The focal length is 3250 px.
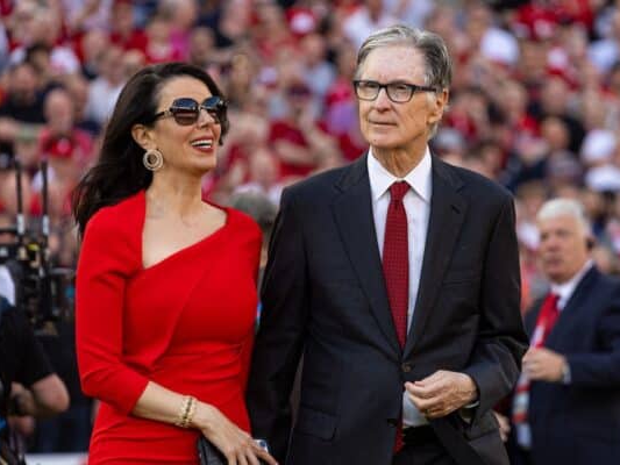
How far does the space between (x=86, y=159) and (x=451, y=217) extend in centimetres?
1569

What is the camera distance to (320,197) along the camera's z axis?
10.7 meters

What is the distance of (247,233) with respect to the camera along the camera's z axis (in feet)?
34.6

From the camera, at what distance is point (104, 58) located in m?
28.4

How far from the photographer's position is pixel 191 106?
1046 centimetres

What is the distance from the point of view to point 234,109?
28765 mm

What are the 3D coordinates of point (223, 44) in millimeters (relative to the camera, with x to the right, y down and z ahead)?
(-834, -1820, 31468)

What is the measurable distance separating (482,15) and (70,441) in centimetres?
1773

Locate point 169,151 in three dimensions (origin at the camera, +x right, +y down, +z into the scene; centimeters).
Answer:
(-46, -26, 1054)

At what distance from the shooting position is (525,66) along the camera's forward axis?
3622cm

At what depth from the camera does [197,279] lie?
10047 millimetres

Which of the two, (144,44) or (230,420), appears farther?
(144,44)

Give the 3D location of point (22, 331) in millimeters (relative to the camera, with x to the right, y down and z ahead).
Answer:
(-1077, 373, 12171)

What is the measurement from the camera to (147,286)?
9.95 m

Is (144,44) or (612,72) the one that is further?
(612,72)

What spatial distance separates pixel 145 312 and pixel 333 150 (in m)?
19.2

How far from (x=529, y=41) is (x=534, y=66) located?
1057mm

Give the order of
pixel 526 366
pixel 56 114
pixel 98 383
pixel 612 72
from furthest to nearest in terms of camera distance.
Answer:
pixel 612 72
pixel 56 114
pixel 526 366
pixel 98 383

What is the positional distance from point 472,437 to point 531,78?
25612mm

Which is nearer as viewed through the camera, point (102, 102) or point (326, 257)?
point (326, 257)

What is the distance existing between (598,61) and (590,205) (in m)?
7.83

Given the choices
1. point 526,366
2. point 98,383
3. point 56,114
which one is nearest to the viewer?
point 98,383

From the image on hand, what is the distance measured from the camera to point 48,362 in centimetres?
1266
